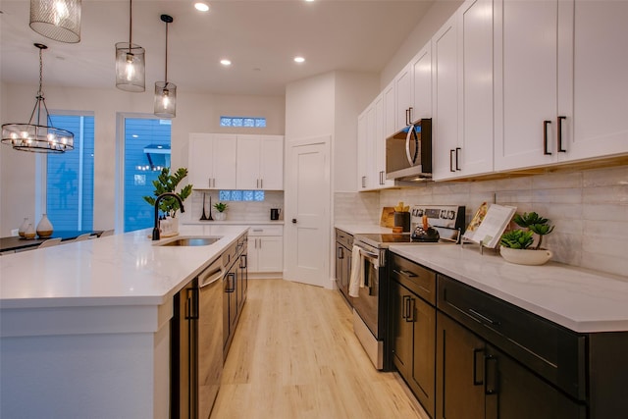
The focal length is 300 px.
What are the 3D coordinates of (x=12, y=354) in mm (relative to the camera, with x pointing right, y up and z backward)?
(-903, -435, -909)

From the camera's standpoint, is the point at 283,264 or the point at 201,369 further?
the point at 283,264

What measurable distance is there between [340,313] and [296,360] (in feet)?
3.70

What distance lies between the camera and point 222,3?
120 inches

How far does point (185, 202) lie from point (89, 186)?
5.83ft

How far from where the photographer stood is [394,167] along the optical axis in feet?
9.15

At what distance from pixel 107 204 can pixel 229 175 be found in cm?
229

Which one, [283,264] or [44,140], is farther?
[283,264]

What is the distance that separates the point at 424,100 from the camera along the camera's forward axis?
2.38 metres

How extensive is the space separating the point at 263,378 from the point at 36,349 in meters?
1.49

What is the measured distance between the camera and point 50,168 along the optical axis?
5.36 meters

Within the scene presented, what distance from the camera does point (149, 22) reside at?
3.36 metres

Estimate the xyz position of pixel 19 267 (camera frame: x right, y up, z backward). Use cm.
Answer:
(-128, -25, -132)

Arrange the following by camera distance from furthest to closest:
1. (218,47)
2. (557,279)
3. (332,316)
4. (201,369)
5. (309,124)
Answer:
1. (309,124)
2. (218,47)
3. (332,316)
4. (201,369)
5. (557,279)

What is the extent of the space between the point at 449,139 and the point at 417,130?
0.33m

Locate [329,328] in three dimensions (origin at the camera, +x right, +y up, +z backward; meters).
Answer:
(0.15, -1.17, -2.98)

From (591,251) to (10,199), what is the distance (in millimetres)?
7410

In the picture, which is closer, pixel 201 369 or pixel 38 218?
pixel 201 369

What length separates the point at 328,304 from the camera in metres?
3.70

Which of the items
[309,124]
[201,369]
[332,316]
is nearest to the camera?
[201,369]

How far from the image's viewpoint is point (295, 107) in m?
4.86

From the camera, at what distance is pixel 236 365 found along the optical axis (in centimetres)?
228

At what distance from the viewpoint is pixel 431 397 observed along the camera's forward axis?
155cm
